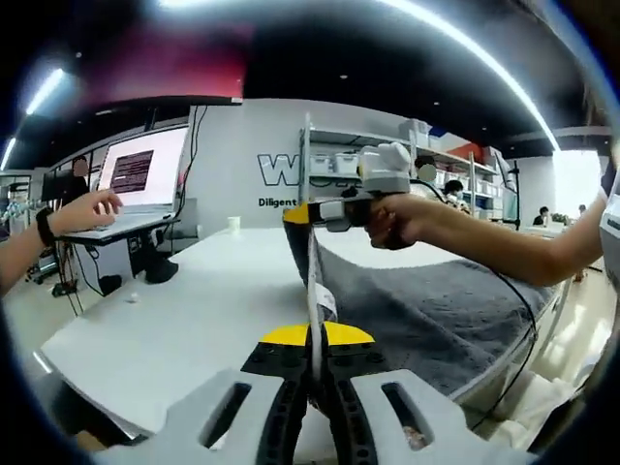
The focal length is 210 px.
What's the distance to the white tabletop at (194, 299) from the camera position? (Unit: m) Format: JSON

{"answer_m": 0.28}

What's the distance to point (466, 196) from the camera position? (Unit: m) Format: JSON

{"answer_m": 3.18}

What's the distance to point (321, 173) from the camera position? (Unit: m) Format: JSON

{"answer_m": 2.42}

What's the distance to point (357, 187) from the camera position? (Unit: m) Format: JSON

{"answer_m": 3.17}

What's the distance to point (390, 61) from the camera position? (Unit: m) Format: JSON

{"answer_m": 1.85}

